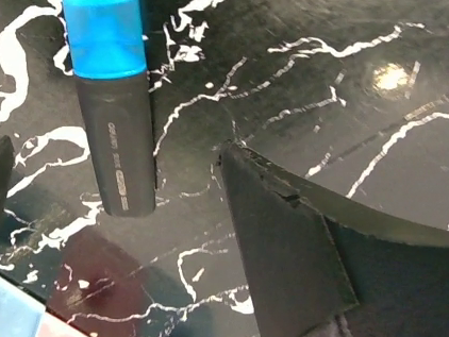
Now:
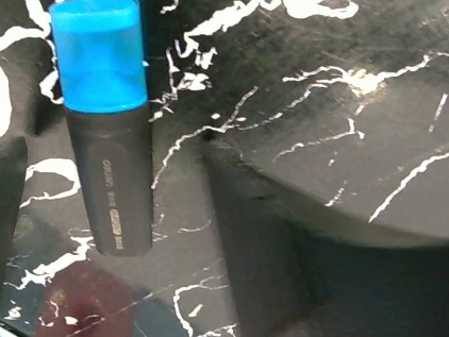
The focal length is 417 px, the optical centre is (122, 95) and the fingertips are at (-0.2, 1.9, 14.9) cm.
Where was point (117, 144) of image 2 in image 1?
[120, 107]
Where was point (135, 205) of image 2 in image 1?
[139, 168]
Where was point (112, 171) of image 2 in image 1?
[116, 134]
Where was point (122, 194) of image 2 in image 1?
[127, 156]
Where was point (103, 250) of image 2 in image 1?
[111, 211]
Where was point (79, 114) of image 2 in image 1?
[86, 80]
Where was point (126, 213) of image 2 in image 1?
[130, 174]
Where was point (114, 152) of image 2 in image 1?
[118, 115]
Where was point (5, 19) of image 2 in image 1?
out of view
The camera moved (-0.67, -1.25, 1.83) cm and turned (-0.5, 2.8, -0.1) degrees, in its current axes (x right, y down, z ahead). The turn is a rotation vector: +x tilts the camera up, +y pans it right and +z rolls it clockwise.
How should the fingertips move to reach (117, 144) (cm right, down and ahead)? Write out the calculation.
Match in image 1: (120, 107)
Lens distortion: small
With the camera's turn undone = (120, 107) rotated by (0.5, -2.8, 0.1) degrees = (100, 103)
Parallax in y = 103 - 144 = -41 px
Pixels from centre = 103 - 95 = 8 px
Depth = (focal length * move down - pixels from centre * move ahead) / parallax = (417 * (-1.25) - 8 * 1.83) / (-41) = (-521.25 - 14.64) / (-41) = -535.89 / (-41) = 13.1 cm
Right of the camera = (x - centre x) * depth / focal length = (117 - 122) * 13.1 / 417 = -0.2 cm
Down from the camera = (y - centre y) * depth / focal length = (144 - 95) * 13.1 / 417 = 1.5 cm
From the fingertips = (right, down, depth) - fingertips = (-0.2, 1.5, 13.1) - (-0.2, 1.9, 14.9) = (0.0, -0.4, -1.8) cm
Would the fingertips close on that exact spot? maybe
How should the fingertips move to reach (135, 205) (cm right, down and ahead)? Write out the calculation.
Match in image 1: (139, 168)
Lens distortion: small
With the camera's turn undone = (139, 168) rotated by (0.5, -2.8, 0.1) degrees = (118, 164)
Parallax in y = 164 - 205 = -41 px
Pixels from centre = 164 - 95 = 69 px
Depth = (focal length * move down - pixels from centre * move ahead) / parallax = (417 * (-1.25) - 69 * 1.83) / (-41) = (-521.25 - 126.27) / (-41) = -647.52 / (-41) = 15.8 cm
Right of the camera = (x - centre x) * depth / focal length = (135 - 122) * 15.8 / 417 = 0.5 cm
Down from the camera = (y - centre y) * depth / focal length = (205 - 95) * 15.8 / 417 = 4.2 cm
From the fingertips = (right, down, depth) - fingertips = (0.5, 4.2, 15.8) - (-0.2, 1.9, 14.9) = (0.7, 2.3, 0.9) cm
Would the fingertips close on that exact spot? no
